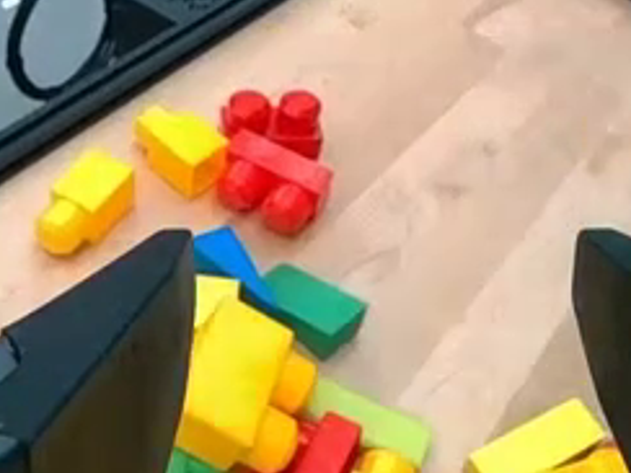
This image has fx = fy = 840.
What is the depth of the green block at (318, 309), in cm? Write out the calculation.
Actual span ≈ 5.7 cm
Opposite edges: (276, 267), (349, 340)
Apparent span = √((349 - 276)² + (340 - 267)²) = 103 px
Depth = focal length · actual span / apparent span = 840 · 5.7 / 103 = 46.5 cm
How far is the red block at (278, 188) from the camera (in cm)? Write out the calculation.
Actual span ≈ 5.9 cm
Opposite edges: (228, 164), (319, 208)
Apparent span = √((319 - 228)² + (208 - 164)²) = 101 px
Depth = focal length · actual span / apparent span = 840 · 5.9 / 101 = 49.1 cm
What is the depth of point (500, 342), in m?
0.466
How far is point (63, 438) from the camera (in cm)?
6.7
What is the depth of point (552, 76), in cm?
64.3
